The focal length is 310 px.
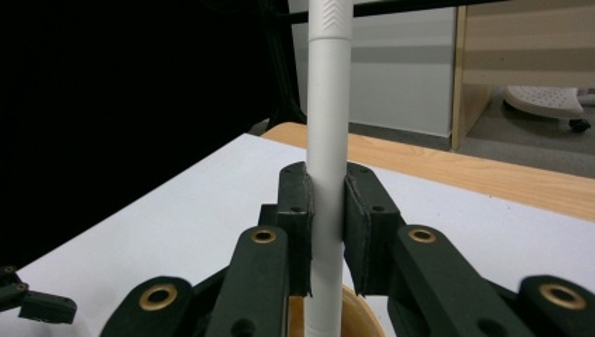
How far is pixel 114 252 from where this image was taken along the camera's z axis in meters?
0.363

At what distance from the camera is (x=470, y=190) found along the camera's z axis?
1.141ft

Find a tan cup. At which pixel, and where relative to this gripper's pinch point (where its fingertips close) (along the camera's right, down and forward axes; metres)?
(361, 316), offset (0.026, 0.073, 0.050)

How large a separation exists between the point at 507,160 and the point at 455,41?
0.534 metres

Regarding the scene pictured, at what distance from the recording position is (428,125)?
1.401 meters

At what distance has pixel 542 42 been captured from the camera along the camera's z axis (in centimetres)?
101.8

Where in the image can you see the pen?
[330, 141]

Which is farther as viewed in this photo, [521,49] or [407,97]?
[407,97]

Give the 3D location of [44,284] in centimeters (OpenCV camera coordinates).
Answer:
(-28.6, 13.2, 34.3)

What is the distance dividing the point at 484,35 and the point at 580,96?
2.524 ft

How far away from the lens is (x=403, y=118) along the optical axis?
1.457 metres

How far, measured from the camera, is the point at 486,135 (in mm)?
1432

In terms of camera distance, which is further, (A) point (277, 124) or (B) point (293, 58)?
(B) point (293, 58)

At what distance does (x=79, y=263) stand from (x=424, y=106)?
4.457ft

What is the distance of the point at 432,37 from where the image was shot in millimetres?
1195

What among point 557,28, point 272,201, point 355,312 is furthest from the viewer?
point 557,28

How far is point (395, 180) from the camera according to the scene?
0.360 metres

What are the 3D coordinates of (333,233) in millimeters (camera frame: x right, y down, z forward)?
(11, 20, 94)

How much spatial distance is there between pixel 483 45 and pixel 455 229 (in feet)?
3.684
